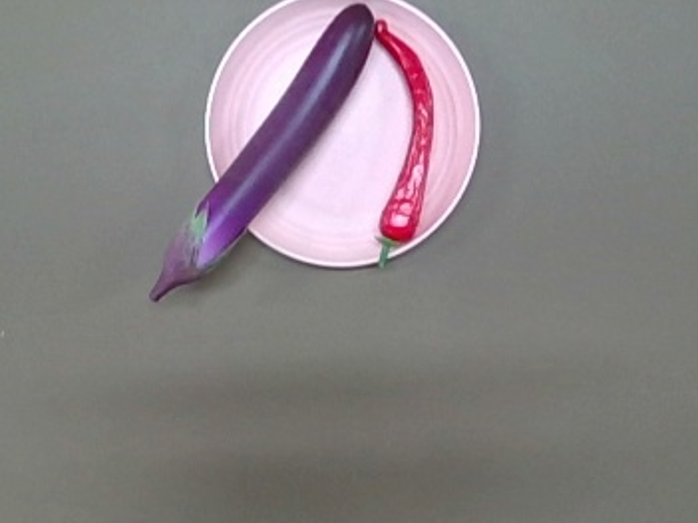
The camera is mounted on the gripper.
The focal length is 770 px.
> What is the depth value of pixel 158,42?
a. 98.5 centimeters
b. 57.7 centimeters
b
> the camera and pixel 172,187 less than 30 centimeters apart?
a. Yes
b. No
b
> Check whether the distance from the camera to pixel 581,329 is below 150 centimeters.
a. Yes
b. No
a
> What depth would a depth sensor at the camera report for pixel 512,241?
a. 93.7 centimeters
b. 234.4 centimeters
c. 59.2 centimeters
d. 148.2 centimeters
c
> distance from camera to pixel 86,510?
a. 60.8 centimeters
b. 25.1 centimeters
c. 39.1 centimeters
d. 94.7 centimeters
a
> What's the distance to pixel 669,96 from the camera position?
a. 58.3 centimeters
b. 125.6 centimeters
a
> depth of pixel 102,146
a. 27.3 centimeters
b. 12.8 centimeters
c. 58.3 centimeters
d. 124.5 centimeters
c
